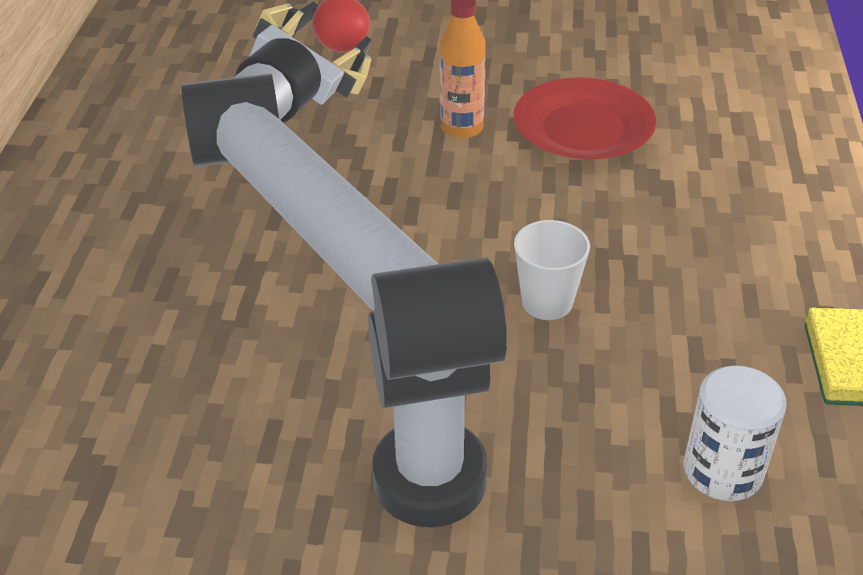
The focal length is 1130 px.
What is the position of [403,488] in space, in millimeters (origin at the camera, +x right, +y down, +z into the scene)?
(-25, 179, 1006)

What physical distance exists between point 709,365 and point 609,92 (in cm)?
48.3

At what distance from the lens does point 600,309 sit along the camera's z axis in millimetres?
1218

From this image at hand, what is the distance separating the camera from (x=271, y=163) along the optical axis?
0.99 metres

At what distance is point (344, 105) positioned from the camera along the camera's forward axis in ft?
4.94

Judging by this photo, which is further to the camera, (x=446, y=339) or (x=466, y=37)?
(x=466, y=37)

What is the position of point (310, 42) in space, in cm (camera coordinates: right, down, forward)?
(-17.4, -35.3, 162.3)

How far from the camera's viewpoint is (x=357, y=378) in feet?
3.77

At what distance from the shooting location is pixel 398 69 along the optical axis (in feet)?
5.15

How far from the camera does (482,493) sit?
1.03 m

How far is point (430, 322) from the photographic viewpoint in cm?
80.5

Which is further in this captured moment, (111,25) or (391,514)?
(111,25)

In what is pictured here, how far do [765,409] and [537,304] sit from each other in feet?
0.97

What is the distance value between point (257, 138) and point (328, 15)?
12.13 inches

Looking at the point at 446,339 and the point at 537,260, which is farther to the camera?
the point at 537,260

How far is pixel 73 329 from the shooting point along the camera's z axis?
1.21m

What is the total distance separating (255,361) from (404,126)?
17.41 inches
